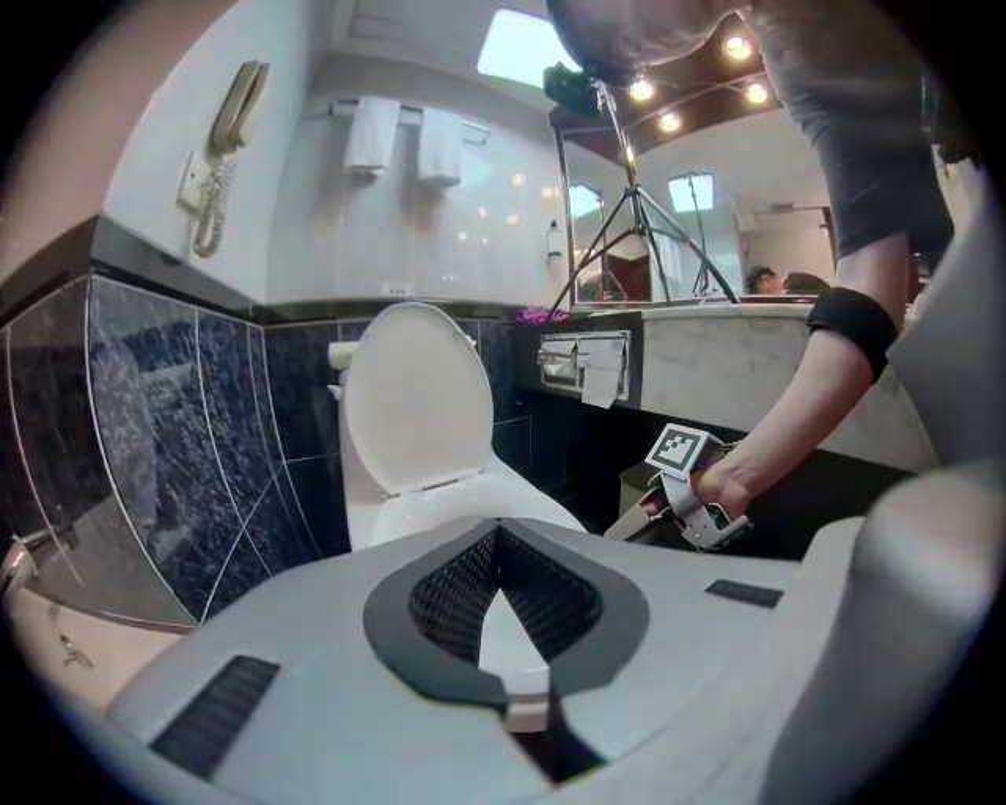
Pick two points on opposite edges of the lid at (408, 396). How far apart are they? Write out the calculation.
Physical size: about 34.2 cm
Endpoints: (346, 414), (484, 376)
Size in the image = sqrt((484 - 346)^2 + (414 - 376)^2) = 143 px
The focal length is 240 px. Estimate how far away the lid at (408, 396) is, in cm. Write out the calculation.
Distance from the camera = focal length * physical size / size in the image = 240 * 34.2 / 143 = 57.4 cm
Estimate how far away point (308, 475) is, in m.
0.624
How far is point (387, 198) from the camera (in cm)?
59.5
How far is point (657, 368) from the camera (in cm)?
45.2
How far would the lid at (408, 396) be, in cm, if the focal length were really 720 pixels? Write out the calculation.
Distance from the camera = focal length * physical size / size in the image = 720 * 34.2 / 143 = 172.2 cm
